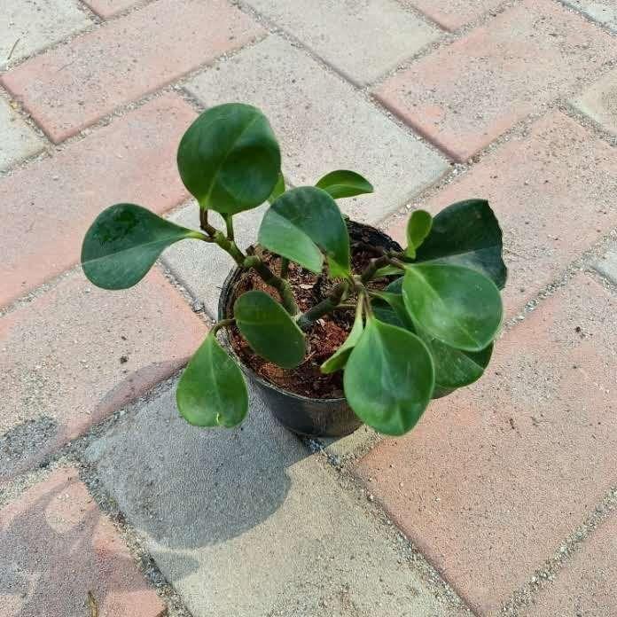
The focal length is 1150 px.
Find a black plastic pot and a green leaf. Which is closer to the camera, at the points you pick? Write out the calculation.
Black plastic pot: at (291, 402), depth ≈ 64.9 cm
Green leaf: at (127, 245), depth ≈ 57.0 cm
Compare the depths: 57.0 < 64.9
Closer to the camera: green leaf
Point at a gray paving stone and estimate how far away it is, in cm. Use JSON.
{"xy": [324, 124], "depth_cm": 87.3}
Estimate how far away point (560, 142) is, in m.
0.863
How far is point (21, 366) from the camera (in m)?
0.758
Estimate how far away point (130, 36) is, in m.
0.930
